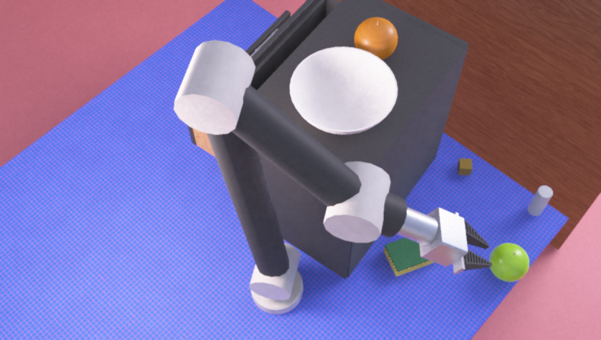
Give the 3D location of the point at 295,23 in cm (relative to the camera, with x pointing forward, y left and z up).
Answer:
(142.5, 0.9, 30.1)

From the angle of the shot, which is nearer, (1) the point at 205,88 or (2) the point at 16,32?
(1) the point at 205,88

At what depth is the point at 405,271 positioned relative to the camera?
1.523 m

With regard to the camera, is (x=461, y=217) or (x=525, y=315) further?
(x=525, y=315)

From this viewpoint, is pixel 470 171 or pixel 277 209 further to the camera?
pixel 470 171

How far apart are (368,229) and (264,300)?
51.8 cm

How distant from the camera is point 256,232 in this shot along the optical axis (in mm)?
1214

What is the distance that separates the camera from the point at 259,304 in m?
1.476

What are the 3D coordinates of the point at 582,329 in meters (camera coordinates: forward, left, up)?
(2.206, -0.898, -0.507)

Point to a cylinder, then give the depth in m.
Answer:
(540, 200), 1.549 m

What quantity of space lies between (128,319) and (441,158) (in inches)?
32.32

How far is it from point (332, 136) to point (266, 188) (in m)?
0.180

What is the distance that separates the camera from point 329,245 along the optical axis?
1444 millimetres

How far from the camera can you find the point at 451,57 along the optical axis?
133.4 centimetres

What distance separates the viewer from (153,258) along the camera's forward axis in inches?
61.38

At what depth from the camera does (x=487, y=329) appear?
2.207 m

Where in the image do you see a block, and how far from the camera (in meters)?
(465, 166), 1.646 meters

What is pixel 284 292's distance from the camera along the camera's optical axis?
138.7cm

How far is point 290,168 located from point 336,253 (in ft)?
1.694
